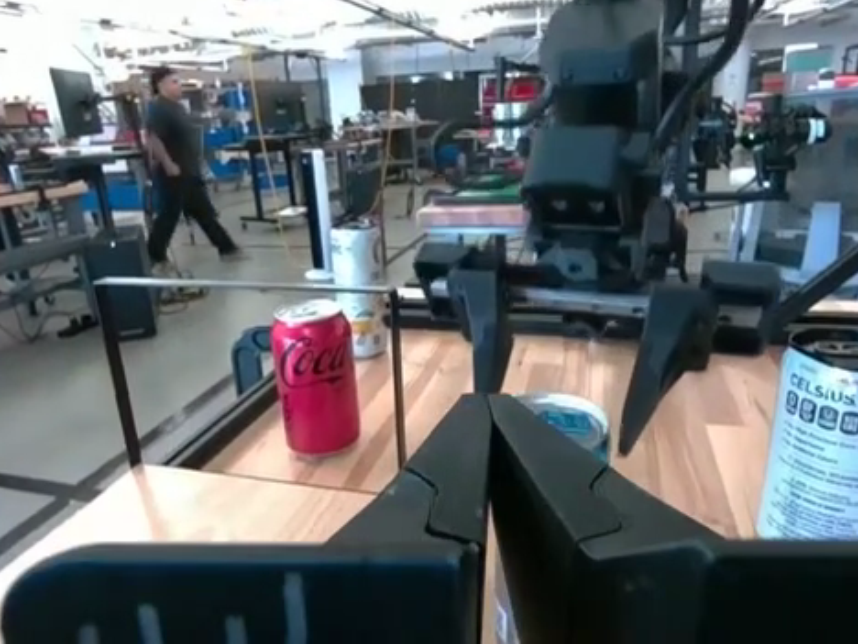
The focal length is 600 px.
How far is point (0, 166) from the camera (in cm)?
343.9
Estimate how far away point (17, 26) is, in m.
4.321
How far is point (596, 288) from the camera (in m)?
0.305
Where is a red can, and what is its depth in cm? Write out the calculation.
Pixel: (310, 329)
Edges: (307, 302), (323, 454)
Size in pixels = sqrt((323 - 307)**2 + (454 - 302)**2) = 153 px
Actual size ~ 12.7 cm
Distance from the camera = focal length * actual size / size in pixels = 600 * 12.7 / 153 = 49.8 cm
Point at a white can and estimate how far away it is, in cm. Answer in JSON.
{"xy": [853, 388], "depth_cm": 25.5}
